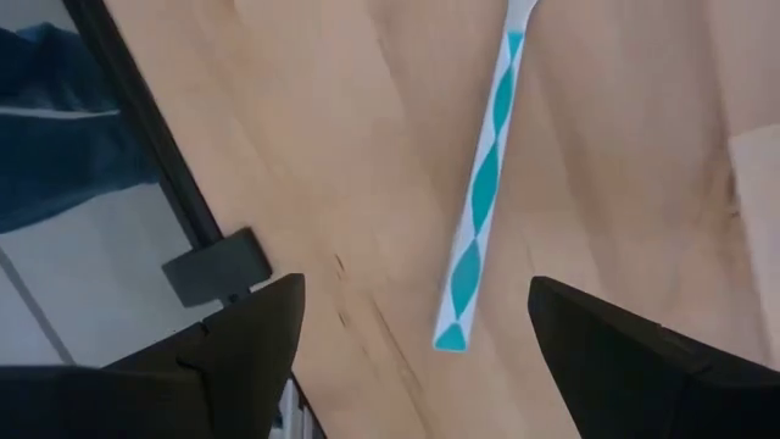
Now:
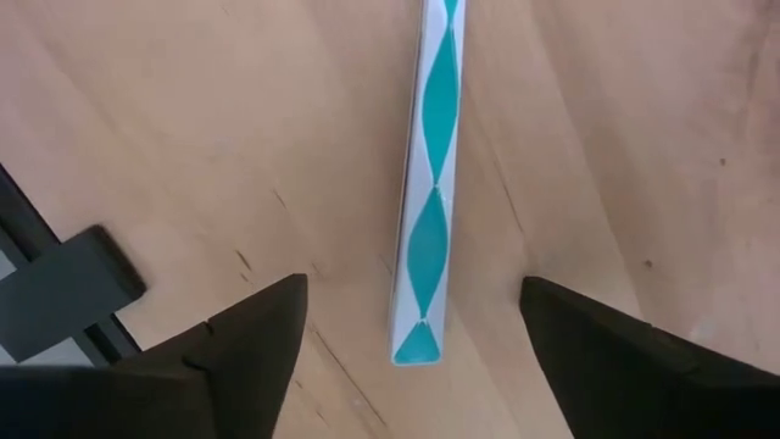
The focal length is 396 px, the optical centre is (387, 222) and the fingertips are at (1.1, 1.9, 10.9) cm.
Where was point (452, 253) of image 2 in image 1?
[482, 281]
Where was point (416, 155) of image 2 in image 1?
[464, 217]
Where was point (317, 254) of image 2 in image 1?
[389, 265]
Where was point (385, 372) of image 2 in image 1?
[427, 353]
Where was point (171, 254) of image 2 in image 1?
[292, 252]
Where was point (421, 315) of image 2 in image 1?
[456, 318]
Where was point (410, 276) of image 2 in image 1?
[451, 291]
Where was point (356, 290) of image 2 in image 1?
[413, 294]
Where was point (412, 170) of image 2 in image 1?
[461, 225]
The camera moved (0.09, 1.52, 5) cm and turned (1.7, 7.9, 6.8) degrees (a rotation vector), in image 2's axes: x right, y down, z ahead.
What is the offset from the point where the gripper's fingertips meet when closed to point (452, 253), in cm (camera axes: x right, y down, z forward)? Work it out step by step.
In image 1: (482, 281)
Lens distortion: small
Without the rotation = (482, 281) rotated by (-1.7, -7.9, -6.8) degrees = (433, 283)
Disparity in y = 283 - 253 = 30 px
Pixels from centre = 283 - 222 = 61 px
Depth = (focal length · move down - pixels from centre · move ahead) / disparity = (396 · 1.52 - 61 · 5) / 30 = (601.92 - 305) / 30 = 296.92 / 30 = 9.9 cm
Right of the camera = (x - centre x) · depth / focal length = (452 - 387) · 9.9 / 396 = 1.6 cm
Down from the camera = (y - centre y) · depth / focal length = (253 - 222) · 9.9 / 396 = 0.8 cm
Offset = (right, down, depth) - fingertips = (1.6, 0.8, 9.9) - (1.1, 1.9, 10.9) = (0.5, -1.1, -1.0) cm
Is that point where the fingertips would close? maybe
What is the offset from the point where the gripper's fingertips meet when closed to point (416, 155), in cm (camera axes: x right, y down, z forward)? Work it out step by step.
In image 1: (464, 217)
Lens distortion: small
Without the rotation = (464, 217) rotated by (-1.7, -7.9, -6.8) degrees = (408, 223)
Disparity in y = 223 - 155 = 68 px
Pixels from centre = 223 - 222 = 1 px
Depth = (focal length · move down - pixels from centre · move ahead) / disparity = (396 · 1.52 - 1 · 5) / 68 = (601.92 - 5) / 68 = 596.92 / 68 = 8.8 cm
Right of the camera = (x - centre x) · depth / focal length = (416 - 387) · 8.8 / 396 = 0.6 cm
Down from the camera = (y - centre y) · depth / focal length = (155 - 222) · 8.8 / 396 = -1.5 cm
Offset = (right, down, depth) - fingertips = (0.6, -1.5, 8.8) - (1.1, 1.9, 10.9) = (-0.5, -3.4, -2.1) cm
Is that point where the fingertips would close? no
